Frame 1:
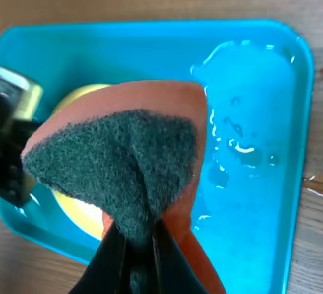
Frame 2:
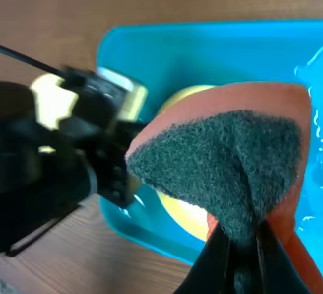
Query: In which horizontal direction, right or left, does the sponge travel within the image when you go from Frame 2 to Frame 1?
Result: left
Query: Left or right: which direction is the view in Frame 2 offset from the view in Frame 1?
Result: left
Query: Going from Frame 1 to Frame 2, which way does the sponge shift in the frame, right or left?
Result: right
